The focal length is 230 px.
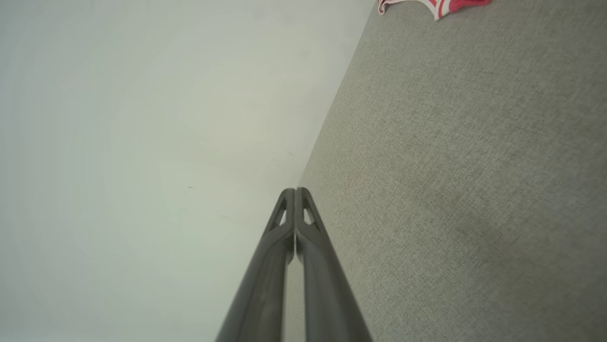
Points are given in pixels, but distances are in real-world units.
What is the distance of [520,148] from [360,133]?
0.192m

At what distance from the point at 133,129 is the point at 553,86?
0.600m

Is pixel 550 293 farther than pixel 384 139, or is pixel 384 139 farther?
pixel 384 139

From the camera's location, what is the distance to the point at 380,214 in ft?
0.747

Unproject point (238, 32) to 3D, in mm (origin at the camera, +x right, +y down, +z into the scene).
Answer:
(-123, -295, 428)

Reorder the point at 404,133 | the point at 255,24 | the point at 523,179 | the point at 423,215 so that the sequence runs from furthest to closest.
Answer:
the point at 255,24 > the point at 404,133 > the point at 423,215 > the point at 523,179

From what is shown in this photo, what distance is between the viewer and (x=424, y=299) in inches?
6.49

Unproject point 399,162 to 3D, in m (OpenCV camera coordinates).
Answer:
(0.091, -0.026, 0.222)

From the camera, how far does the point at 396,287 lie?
0.189 m

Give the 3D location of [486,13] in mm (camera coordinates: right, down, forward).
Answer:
(143, -138, 172)

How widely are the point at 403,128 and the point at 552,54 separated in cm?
11.5

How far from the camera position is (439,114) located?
0.628 ft

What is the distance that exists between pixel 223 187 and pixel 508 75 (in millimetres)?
525

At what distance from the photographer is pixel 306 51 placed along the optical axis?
463mm

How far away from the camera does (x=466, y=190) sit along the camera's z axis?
15.5 centimetres

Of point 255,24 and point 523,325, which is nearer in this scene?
point 523,325

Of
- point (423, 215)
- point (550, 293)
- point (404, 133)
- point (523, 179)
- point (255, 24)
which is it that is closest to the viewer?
point (550, 293)

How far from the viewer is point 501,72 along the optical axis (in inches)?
5.96

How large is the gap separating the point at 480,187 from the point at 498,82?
74 millimetres

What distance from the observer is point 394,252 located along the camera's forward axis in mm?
199

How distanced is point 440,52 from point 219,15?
0.395m

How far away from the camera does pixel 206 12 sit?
0.405 meters

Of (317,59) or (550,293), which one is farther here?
(317,59)
